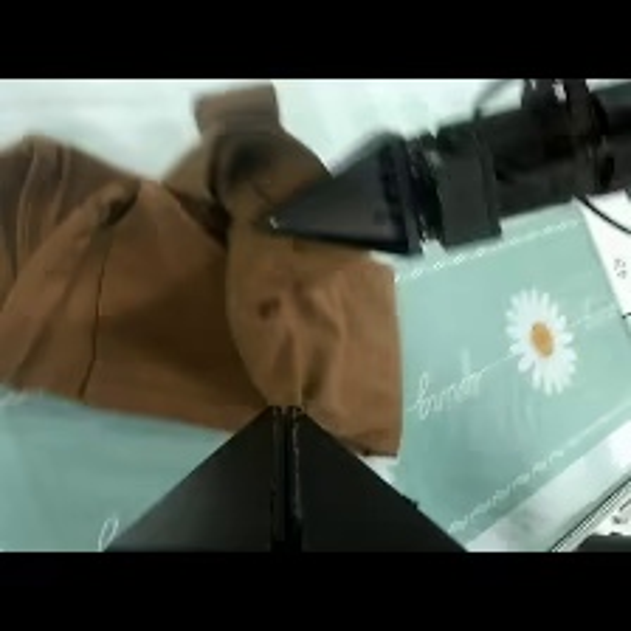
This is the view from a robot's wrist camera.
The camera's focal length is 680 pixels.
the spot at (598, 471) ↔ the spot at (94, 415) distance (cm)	56
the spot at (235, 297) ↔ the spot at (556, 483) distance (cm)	45
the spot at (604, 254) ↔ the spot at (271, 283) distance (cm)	60
